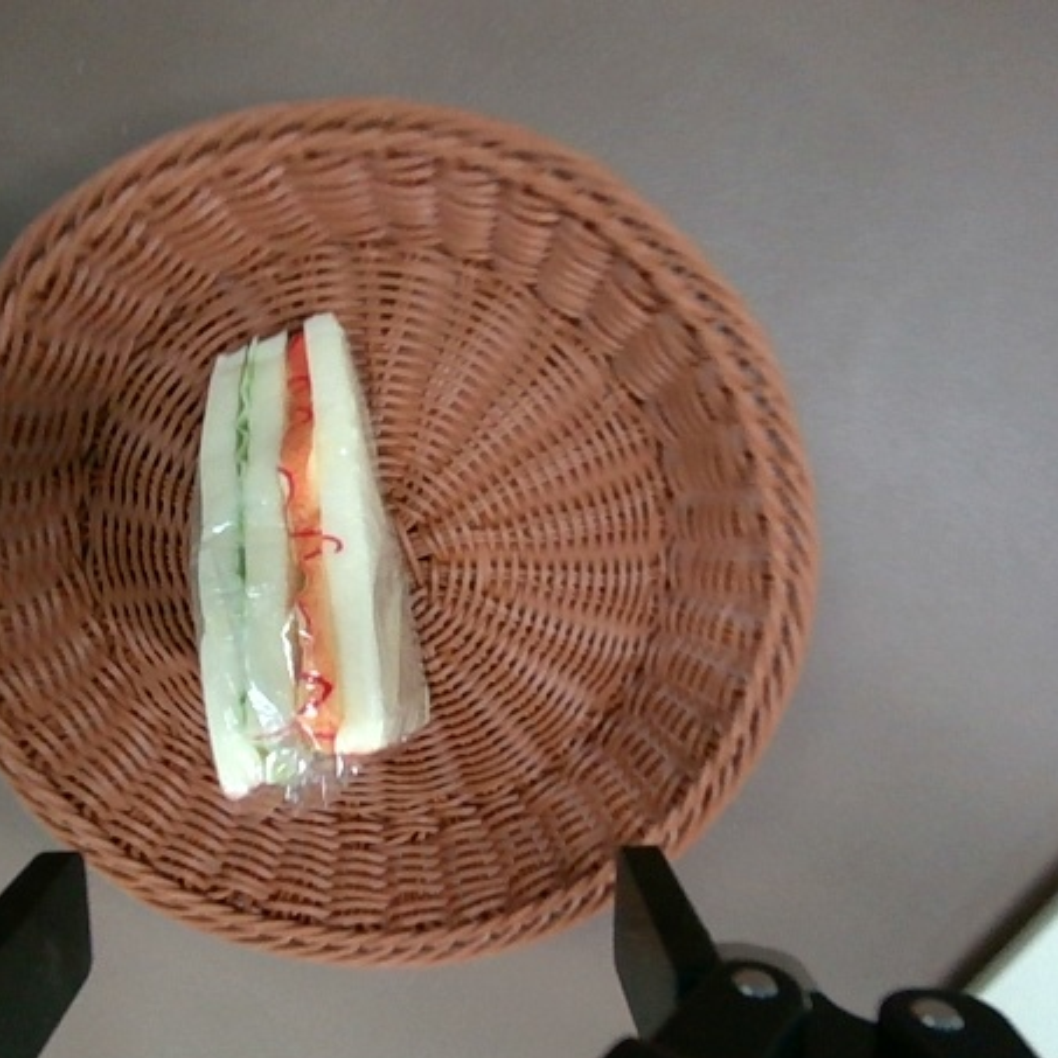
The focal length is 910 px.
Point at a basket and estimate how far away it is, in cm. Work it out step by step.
Location: (697, 442)
Edge pixels: (366, 101), (366, 963)
Span in the image = 963 - 101 = 862 px
Physical span ≈ 29.5 cm
Distance = focal length · physical span / span in the image = 910 · 29.5 / 862 = 31.1 cm
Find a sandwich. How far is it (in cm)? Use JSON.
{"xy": [300, 561], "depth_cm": 25.6}
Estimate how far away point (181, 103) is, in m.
0.310
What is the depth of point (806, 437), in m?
0.338
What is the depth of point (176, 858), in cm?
34.3
